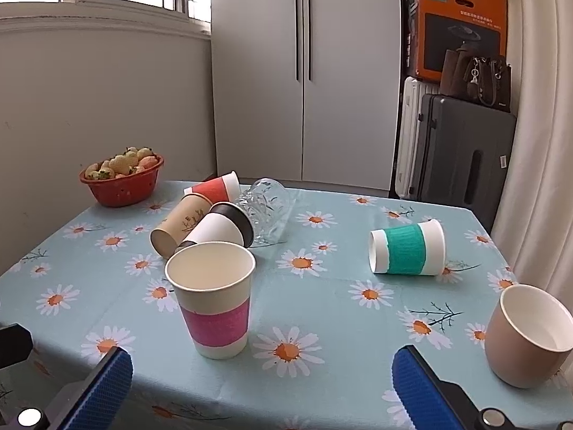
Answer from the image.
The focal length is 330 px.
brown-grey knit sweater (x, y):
not visible
the green-banded cup depth:
364 millimeters
black-banded white cup visible:
yes
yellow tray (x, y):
no yellow tray in view
daisy-print table position in the image:
(337, 381)
